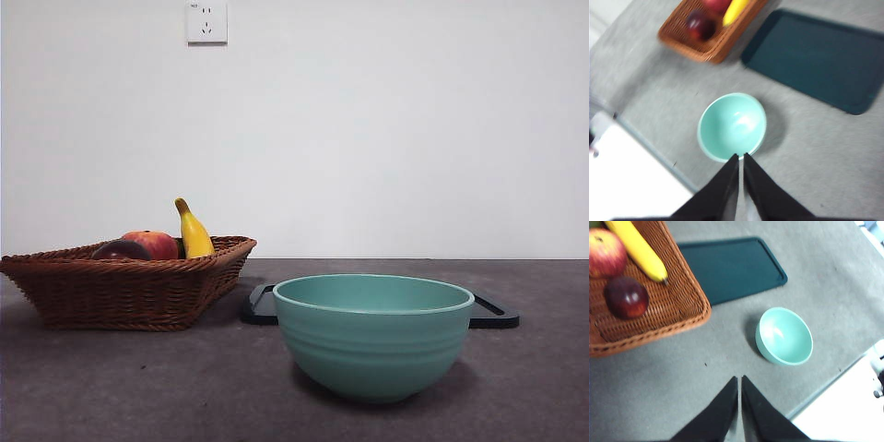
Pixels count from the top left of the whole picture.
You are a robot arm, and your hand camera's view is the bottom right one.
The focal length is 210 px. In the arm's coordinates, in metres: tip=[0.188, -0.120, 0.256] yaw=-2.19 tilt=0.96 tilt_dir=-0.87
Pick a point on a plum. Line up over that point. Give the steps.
Plum: pixel (627, 297)
Where the gripper would land: (686, 430)
Gap right in the image ≈ -0.115 m
Gap up in the image ≈ 0.159 m
Image right, in the arm's axes = (cos(yaw), sin(yaw)) = (cos(-2.19), sin(-2.19)) = (-0.580, -0.814)
Image up, in the arm's axes = (-sin(yaw), cos(yaw)) = (0.814, -0.580)
Move = gap right · image right + gap up · image up = -0.115 · (-0.580, -0.814) + 0.159 · (0.814, -0.580) = (0.196, 0.001) m
Target = tip + move = (0.188, -0.120) + (0.196, 0.001) = (0.384, -0.119) m
Length of the move = √(0.196² + 0.001²) = 0.196 m
Lined up already (within 0.02 m)? 0.196 ≥ 0.02, so no
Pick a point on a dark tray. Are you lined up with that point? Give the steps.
Dark tray: pixel (732, 267)
Where the gripper would land: (686, 430)
Gap right in the image ≈ 0.058 m
Gap up in the image ≈ 0.354 m
Image right, in the arm's axes = (cos(yaw), sin(yaw)) = (cos(-2.19), sin(-2.19)) = (-0.580, -0.814)
Image up, in the arm's axes = (-sin(yaw), cos(yaw)) = (0.814, -0.580)
Move = gap right · image right + gap up · image up = 0.058 · (-0.580, -0.814) + 0.354 · (0.814, -0.580) = (0.255, -0.253) m
Target = tip + move = (0.188, -0.120) + (0.255, -0.253) = (0.443, -0.373) m
Length of the move = √(0.255² + (-0.253)²) = 0.359 m
Lined up (within 0.02 m)? 0.359 ≥ 0.02, so no
